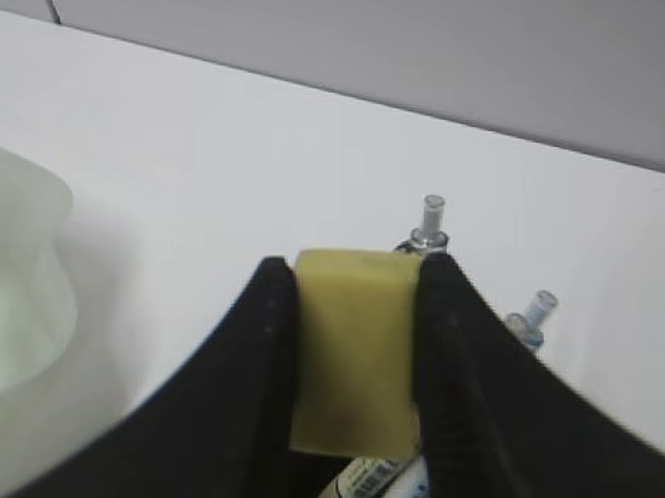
Depth reading at the small yellowish eraser seen at 354,410? No need to be exact.
Answer:
That's 4 in.
Is the small yellowish eraser seen at 354,410's width bigger than 1.4 in? Return a boolean.
Answer:
False
